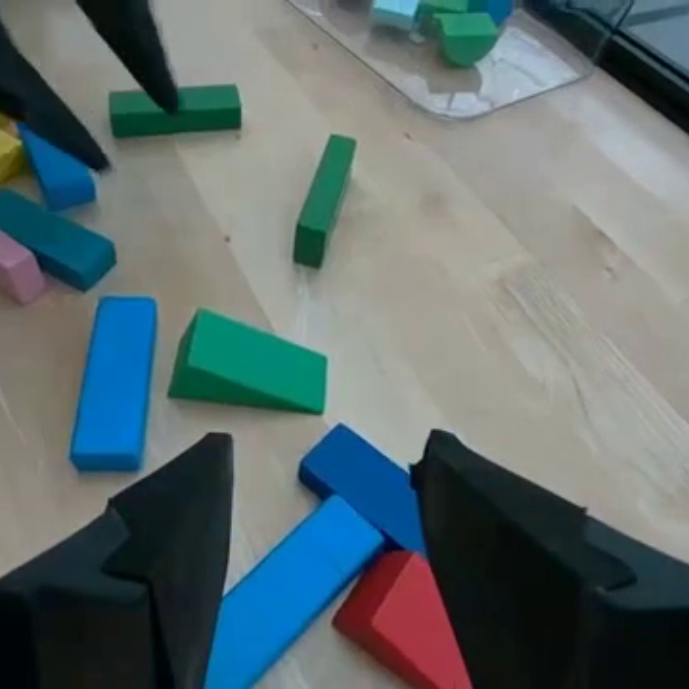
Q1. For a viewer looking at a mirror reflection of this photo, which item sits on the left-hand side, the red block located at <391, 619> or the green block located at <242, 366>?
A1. the red block

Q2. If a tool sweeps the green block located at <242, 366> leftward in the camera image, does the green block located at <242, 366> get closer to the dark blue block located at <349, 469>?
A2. no

